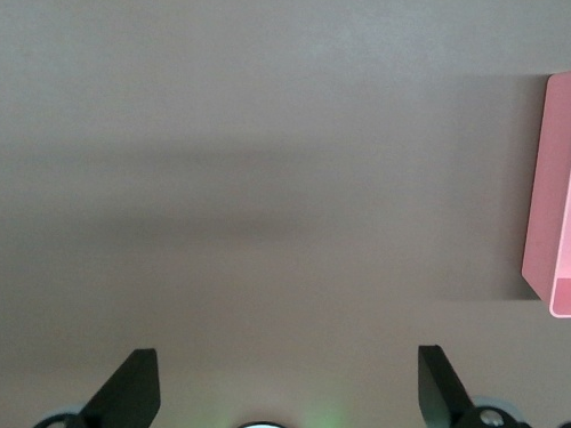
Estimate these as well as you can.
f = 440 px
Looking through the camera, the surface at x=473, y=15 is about 53.8 cm away.
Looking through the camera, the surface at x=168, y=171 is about 62.1 cm away.
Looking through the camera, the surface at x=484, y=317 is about 65.9 cm away.
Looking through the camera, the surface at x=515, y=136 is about 57.9 cm away.
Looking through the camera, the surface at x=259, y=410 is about 72.6 cm away.
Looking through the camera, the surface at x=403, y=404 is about 71.1 cm away.
